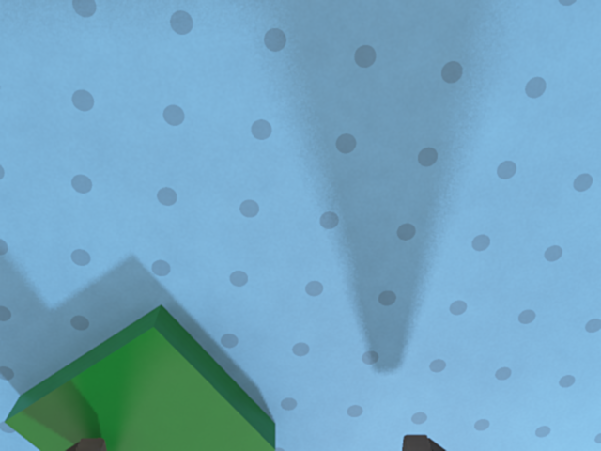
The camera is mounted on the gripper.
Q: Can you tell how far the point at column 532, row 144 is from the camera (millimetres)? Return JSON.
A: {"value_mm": 115}
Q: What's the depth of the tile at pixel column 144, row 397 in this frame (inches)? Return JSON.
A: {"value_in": 5.1}
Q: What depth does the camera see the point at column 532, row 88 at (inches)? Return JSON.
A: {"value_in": 4.4}
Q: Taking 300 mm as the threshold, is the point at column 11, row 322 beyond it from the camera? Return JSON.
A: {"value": false}
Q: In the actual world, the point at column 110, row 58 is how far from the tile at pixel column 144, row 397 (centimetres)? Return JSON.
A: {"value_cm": 7.6}
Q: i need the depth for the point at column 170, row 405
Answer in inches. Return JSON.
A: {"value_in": 5.1}
